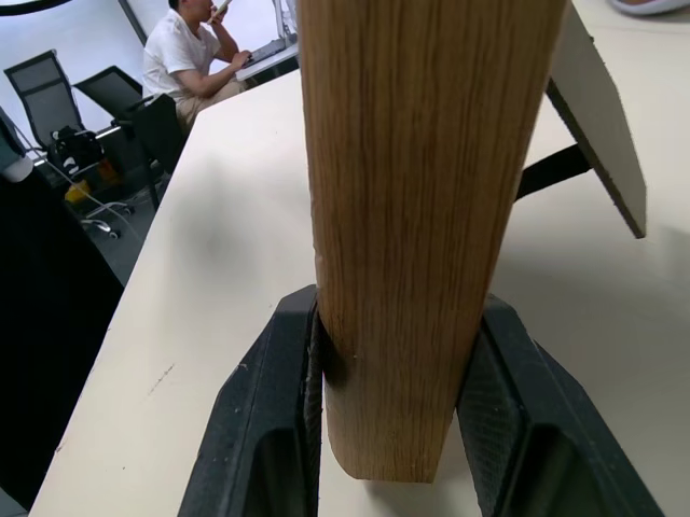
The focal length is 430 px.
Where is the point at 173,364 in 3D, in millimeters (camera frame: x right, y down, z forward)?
(-80, 52, 202)

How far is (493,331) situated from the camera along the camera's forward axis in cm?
7.1

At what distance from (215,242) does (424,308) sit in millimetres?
242

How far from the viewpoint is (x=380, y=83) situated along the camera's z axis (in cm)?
5.4

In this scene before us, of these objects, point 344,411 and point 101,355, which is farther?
point 101,355

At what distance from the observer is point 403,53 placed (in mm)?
52

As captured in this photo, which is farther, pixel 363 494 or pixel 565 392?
pixel 363 494

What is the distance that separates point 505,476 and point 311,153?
0.056 meters

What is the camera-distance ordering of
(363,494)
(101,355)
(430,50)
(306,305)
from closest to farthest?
(430,50) < (306,305) < (363,494) < (101,355)

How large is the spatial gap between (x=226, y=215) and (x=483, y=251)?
27.6 centimetres

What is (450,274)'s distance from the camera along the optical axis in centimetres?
6.4

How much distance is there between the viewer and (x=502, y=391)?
62 millimetres

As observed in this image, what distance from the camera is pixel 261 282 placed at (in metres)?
0.230

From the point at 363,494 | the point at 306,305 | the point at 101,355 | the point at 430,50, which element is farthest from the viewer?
the point at 101,355

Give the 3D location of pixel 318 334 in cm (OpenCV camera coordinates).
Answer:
(-0.4, 1.4, 7.8)

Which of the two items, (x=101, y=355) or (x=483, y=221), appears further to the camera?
(x=101, y=355)

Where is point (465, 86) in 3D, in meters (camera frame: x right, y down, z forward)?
(0.016, -0.022, 0.054)

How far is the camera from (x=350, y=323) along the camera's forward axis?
0.072m

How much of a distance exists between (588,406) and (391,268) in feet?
0.114

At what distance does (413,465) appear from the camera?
0.101 m

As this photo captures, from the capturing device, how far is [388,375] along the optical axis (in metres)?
0.078

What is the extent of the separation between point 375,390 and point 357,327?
17 millimetres
